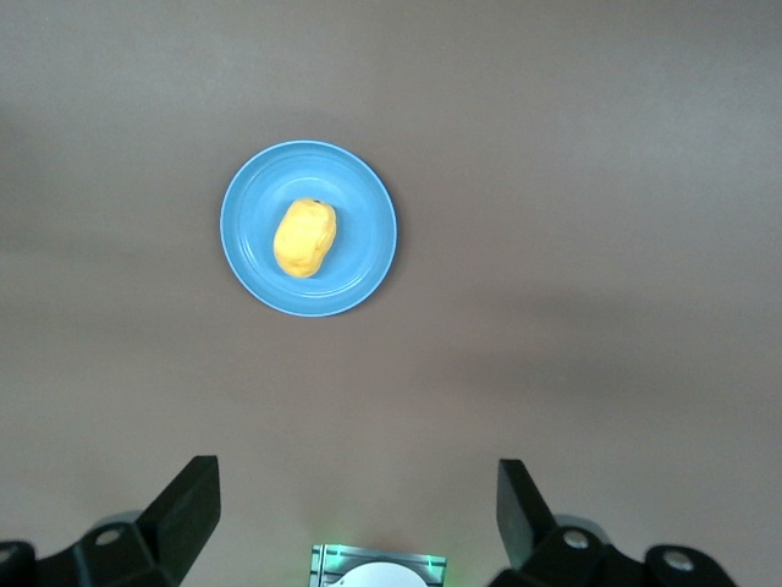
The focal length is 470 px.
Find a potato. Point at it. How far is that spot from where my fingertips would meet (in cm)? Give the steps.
Where the fingertips would meet: pixel (362, 467), depth ~ 16.4 cm
Potato: pixel (304, 237), depth ~ 50.5 cm
Forward = object depth - fingertip depth = 50.5 - 16.4 = 34.1 cm
Right of the fingertips ~ -8.4 cm
Down from the fingertips ~ -12.1 cm
Distance = sqrt(forward**2 + right**2 + down**2) = sqrt(34.1**2 + (-8.4)**2 + (-12.1)**2) = 37.1 cm
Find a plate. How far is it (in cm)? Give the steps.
Position in the image: (367, 275)
Edge pixels: (220, 229), (397, 229)
Apparent span = 397 - 220 = 177 px
Real span ~ 20.1 cm
Distance from the camera = focal length * real span / apparent span = 470 * 20.1 / 177 = 53.4 cm
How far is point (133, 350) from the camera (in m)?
0.597
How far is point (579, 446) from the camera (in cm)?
62.3
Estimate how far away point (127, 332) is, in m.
0.591
